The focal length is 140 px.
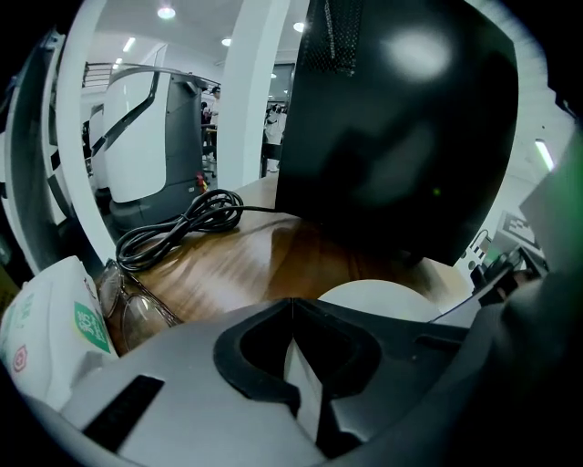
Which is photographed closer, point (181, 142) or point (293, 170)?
point (293, 170)

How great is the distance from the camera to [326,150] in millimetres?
175

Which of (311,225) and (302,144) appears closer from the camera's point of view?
(302,144)

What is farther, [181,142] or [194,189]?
[194,189]

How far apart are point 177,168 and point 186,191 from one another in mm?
183

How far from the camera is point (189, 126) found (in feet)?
2.31

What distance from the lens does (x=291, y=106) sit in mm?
151

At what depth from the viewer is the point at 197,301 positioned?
114 millimetres

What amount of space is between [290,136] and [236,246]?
0.17m

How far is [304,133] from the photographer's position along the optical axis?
0.555ft

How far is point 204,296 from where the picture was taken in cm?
12.0

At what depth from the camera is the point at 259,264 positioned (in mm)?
167

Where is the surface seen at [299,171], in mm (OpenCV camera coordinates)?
(11, -91, 197)

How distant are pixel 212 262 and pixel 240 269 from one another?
1.50 inches

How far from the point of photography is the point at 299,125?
6.47 inches

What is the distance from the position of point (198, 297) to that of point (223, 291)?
0.090 feet

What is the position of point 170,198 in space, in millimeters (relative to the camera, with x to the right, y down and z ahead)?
(-870, -240, 795)

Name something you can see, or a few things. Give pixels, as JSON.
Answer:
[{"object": "coiled cable", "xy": [183, 223]}]
